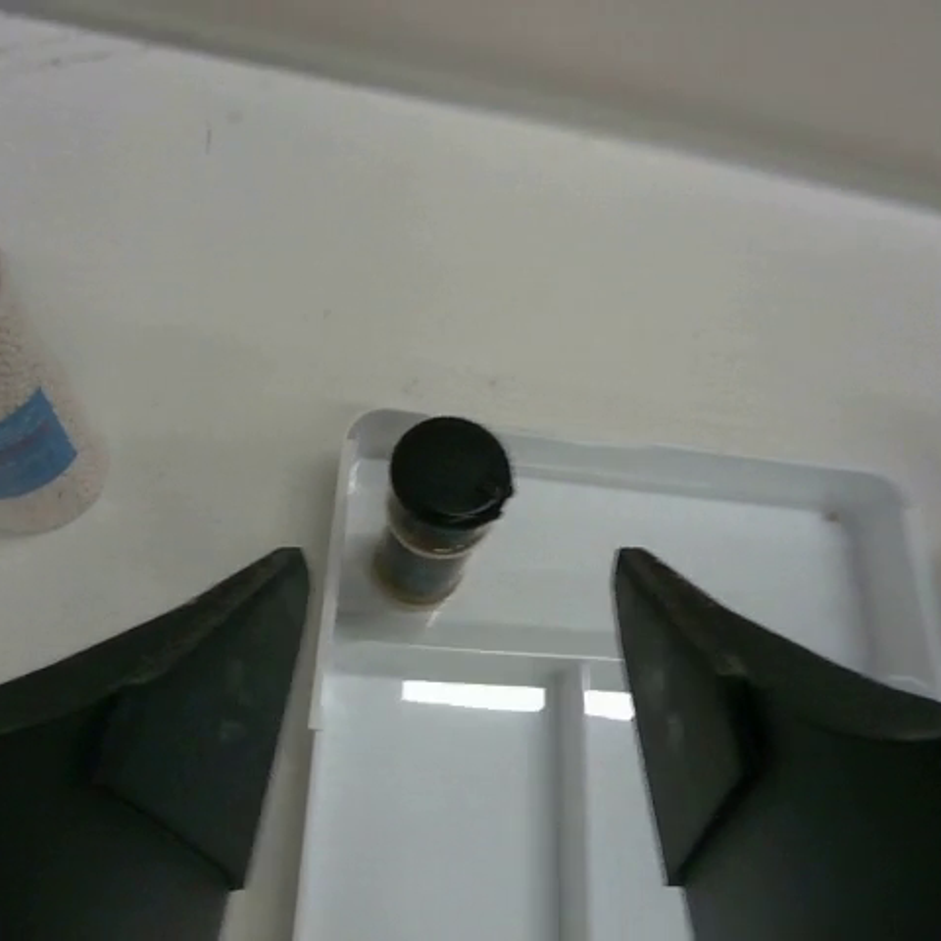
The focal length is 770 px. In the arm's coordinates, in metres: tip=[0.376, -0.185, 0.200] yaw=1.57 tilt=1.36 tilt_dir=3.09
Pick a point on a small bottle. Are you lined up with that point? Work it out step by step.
Small bottle: at (442, 512)
Spot straight below the gripper: (368, 725)
Gap right in the image ≈ 0.011 m
Gap up in the image ≈ 0.050 m
Image right, in the arm's axes = (cos(yaw), sin(yaw)) = (cos(1.57), sin(1.57)) = (0.001, 1.000)
Image up, in the arm's axes = (-sin(yaw), cos(yaw)) = (-1.000, 0.001)
Move = gap right × image right + gap up × image up = 0.011 × (0.001, 1.000) + 0.050 × (-1.000, 0.001) = (-0.050, 0.011) m
New position = tip + move = (0.376, -0.185) + (-0.050, 0.011) = (0.326, -0.174) m
Distance to move = √((-0.050)² + 0.011²) = 0.051 m
Lined up (within 0.02 m)? 0.051 ≥ 0.02, so no
